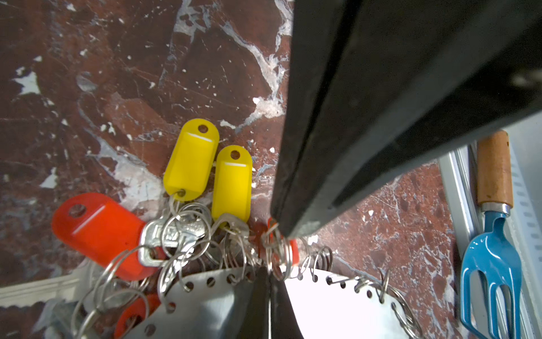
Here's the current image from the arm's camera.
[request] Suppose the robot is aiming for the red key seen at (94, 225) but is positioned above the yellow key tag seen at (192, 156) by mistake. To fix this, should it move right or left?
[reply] left
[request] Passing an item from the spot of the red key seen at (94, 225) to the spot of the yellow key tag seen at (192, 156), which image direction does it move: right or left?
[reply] right
